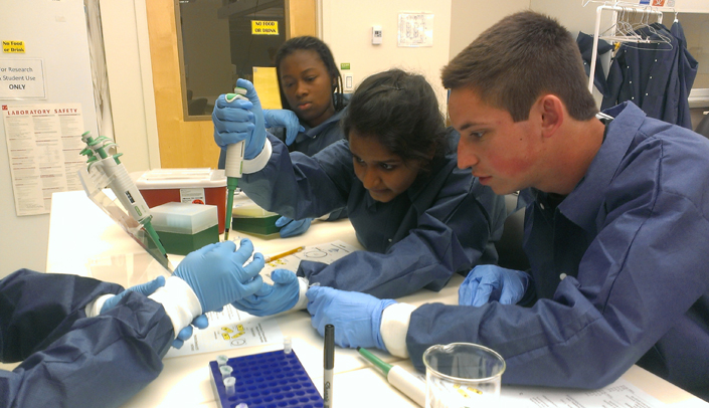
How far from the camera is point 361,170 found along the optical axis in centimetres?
126

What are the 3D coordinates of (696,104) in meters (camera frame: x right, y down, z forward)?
(2.59, -0.76, 3.71)

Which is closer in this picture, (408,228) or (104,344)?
(104,344)

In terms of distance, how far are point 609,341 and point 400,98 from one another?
0.71m

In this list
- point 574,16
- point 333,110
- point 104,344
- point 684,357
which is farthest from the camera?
point 574,16

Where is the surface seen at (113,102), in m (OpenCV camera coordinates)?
(-1.34, -0.57, 2.72)

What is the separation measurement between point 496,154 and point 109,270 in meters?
0.95

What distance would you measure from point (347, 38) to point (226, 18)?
75 centimetres

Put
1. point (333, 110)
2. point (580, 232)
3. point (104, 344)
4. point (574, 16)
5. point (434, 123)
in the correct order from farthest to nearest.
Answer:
point (574, 16) → point (333, 110) → point (434, 123) → point (580, 232) → point (104, 344)

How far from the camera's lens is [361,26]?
3.13 m

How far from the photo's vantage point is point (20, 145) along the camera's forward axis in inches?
101

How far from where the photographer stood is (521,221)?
1.34 meters

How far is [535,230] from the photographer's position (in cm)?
109

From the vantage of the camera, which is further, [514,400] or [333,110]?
[333,110]

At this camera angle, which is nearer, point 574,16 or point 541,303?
point 541,303

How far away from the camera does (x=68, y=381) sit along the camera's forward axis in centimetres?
65

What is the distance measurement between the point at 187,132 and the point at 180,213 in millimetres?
1766

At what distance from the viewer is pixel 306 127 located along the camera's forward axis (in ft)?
7.06

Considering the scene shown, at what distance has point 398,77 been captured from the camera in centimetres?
125

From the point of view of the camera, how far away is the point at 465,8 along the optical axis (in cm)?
425

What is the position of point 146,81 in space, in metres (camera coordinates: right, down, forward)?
(-1.17, -0.69, 2.76)

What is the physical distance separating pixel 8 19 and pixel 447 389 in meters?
2.79

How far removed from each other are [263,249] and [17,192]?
1962mm
